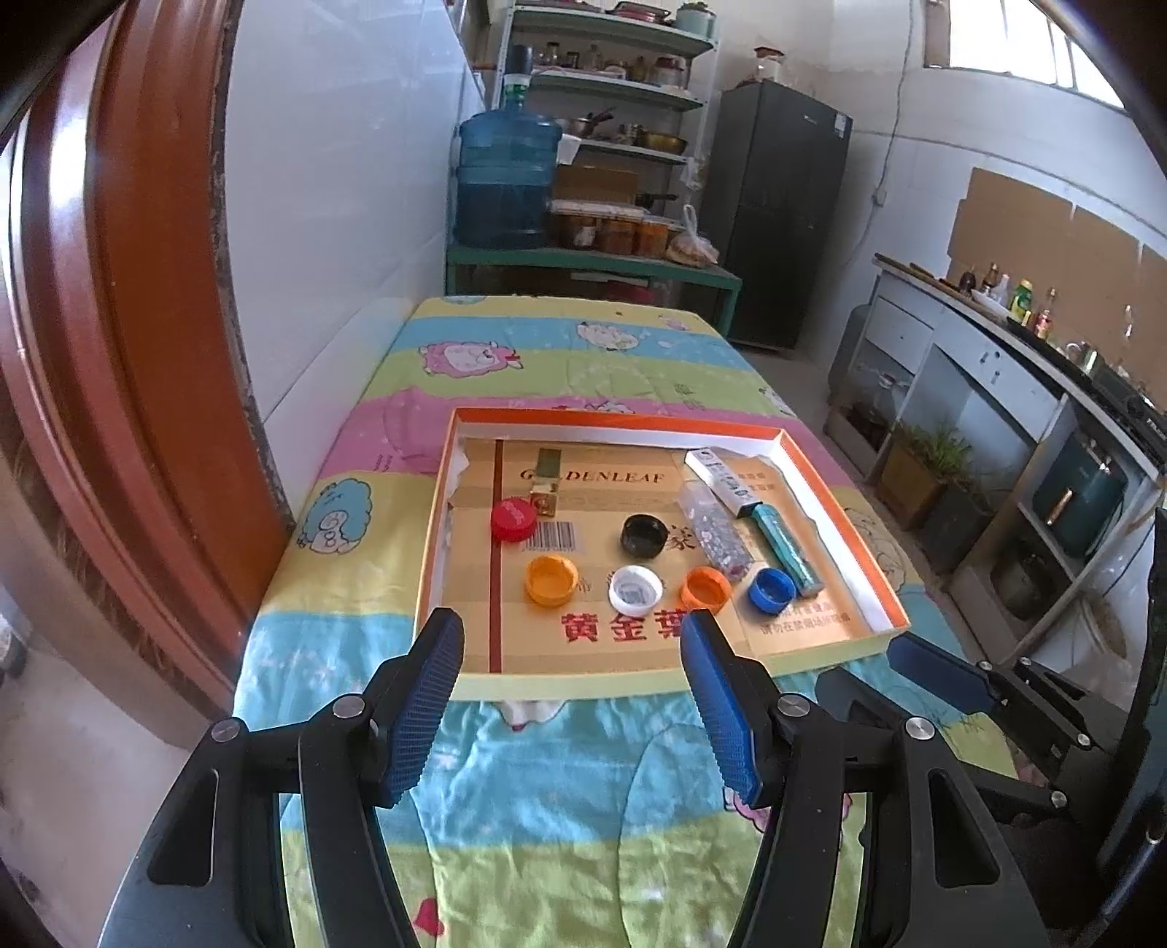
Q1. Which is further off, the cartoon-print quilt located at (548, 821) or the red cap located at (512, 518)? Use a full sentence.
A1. Between the cartoon-print quilt located at (548, 821) and the red cap located at (512, 518), the more distant from the lens is the red cap.

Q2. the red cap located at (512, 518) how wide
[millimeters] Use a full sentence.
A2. For the red cap located at (512, 518), the width is 29 mm.

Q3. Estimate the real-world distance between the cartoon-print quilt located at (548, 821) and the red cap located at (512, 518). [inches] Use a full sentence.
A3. Measured in 3D, the distance from the cartoon-print quilt located at (548, 821) to the red cap located at (512, 518) is 7.1 in.

